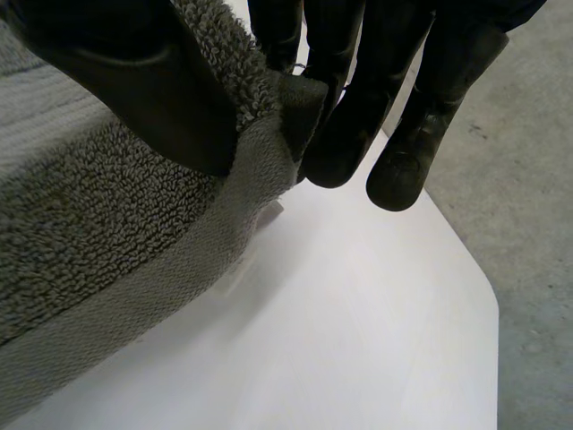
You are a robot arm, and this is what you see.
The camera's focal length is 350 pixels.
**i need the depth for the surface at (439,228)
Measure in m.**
0.51 meters

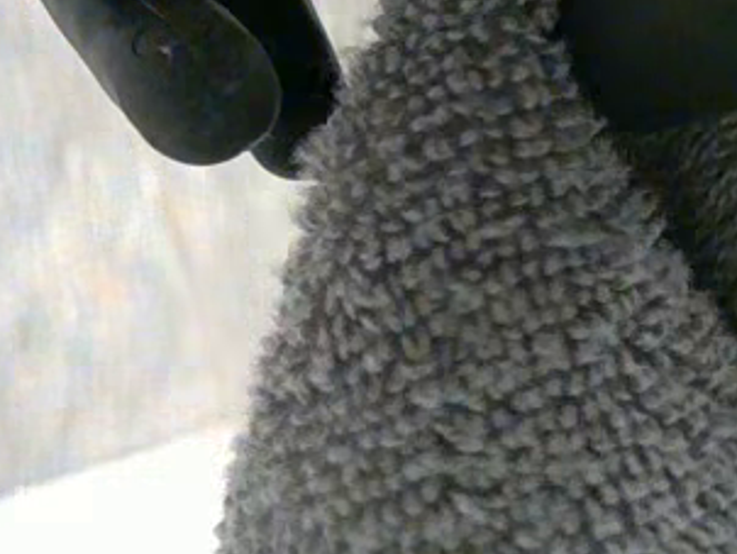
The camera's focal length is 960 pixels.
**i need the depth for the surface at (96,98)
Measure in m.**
0.60 meters

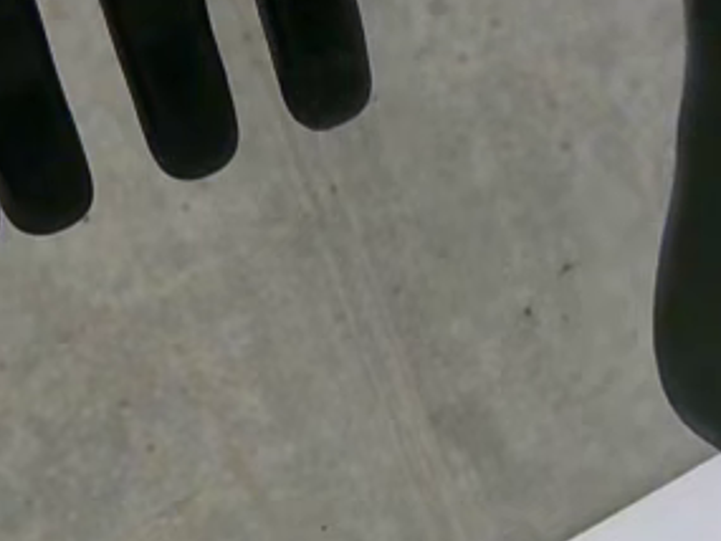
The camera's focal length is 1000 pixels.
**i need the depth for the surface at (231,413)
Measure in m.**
0.58 meters

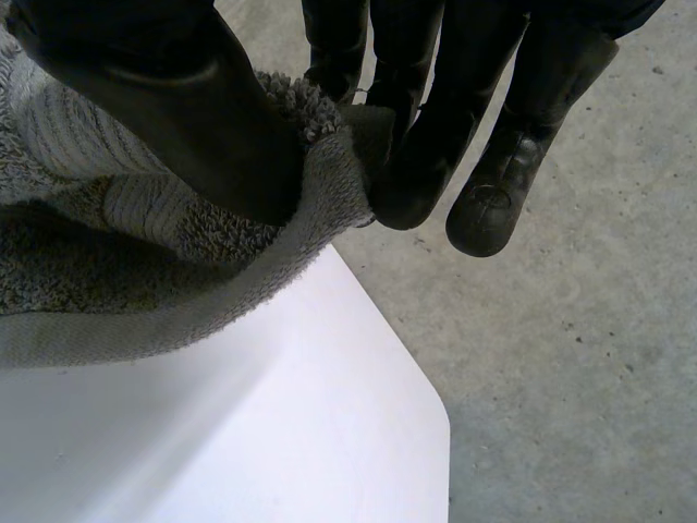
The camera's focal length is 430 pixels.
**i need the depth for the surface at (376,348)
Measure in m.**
0.54 meters

